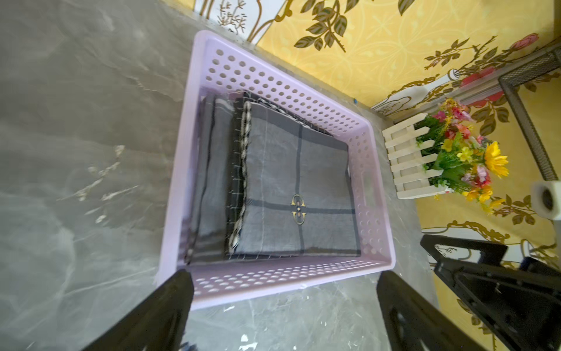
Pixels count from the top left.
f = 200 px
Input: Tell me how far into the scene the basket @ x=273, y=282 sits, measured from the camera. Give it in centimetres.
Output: 19.9 cm
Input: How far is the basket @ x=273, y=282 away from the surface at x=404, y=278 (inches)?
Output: 17.4 in
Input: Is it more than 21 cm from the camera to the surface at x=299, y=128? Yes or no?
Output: yes
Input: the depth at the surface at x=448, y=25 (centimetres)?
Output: 40.5 cm
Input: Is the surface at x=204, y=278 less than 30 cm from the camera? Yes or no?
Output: yes
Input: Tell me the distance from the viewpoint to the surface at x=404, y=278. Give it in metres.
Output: 0.481 m
